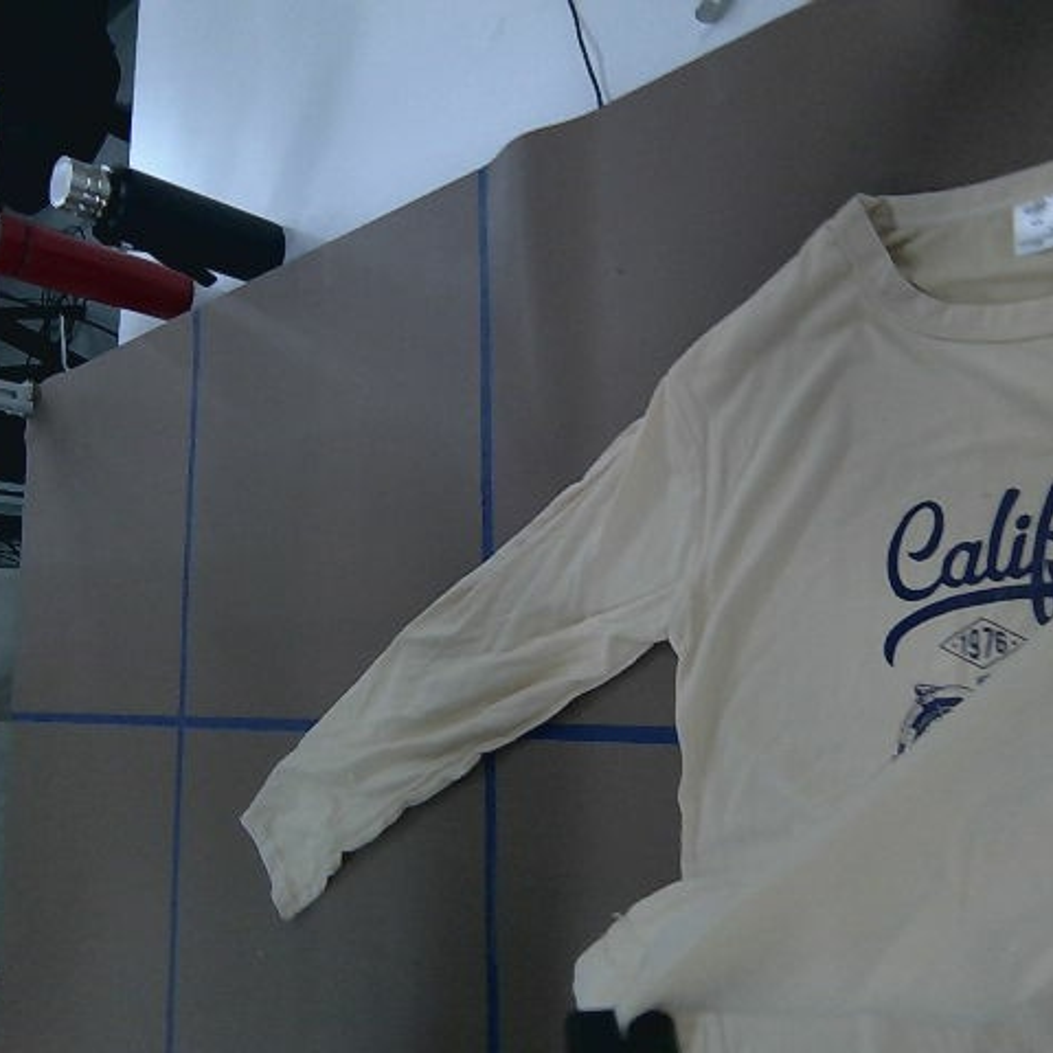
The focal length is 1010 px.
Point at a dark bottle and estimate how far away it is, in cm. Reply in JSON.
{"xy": [191, 231], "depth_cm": 100.3}
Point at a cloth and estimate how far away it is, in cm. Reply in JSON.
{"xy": [913, 514], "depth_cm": 49.3}
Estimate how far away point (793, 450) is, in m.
0.54
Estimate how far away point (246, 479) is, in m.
0.91
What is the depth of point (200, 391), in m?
0.98
